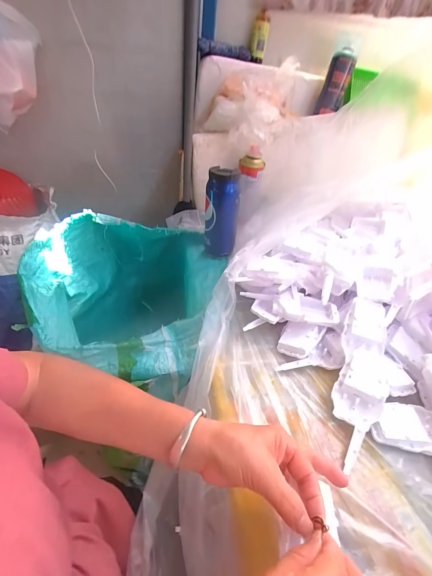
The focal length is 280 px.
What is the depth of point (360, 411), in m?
0.370
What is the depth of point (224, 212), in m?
0.561
